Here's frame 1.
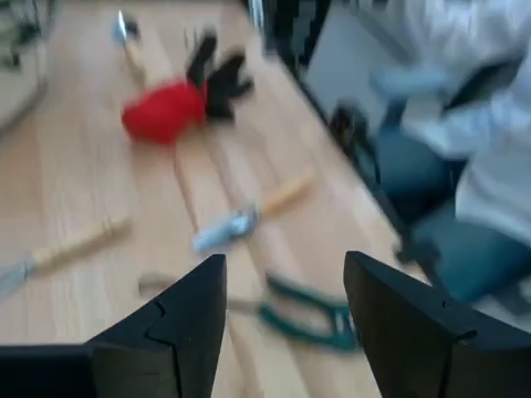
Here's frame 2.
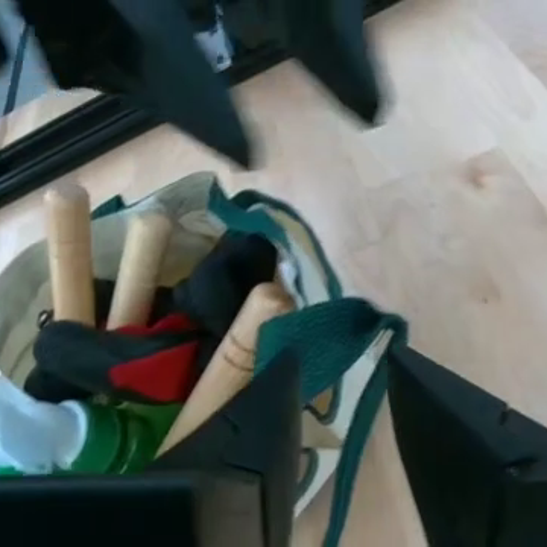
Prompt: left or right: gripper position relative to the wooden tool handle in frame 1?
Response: Right.

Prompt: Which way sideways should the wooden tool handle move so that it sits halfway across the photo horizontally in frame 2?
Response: Right.

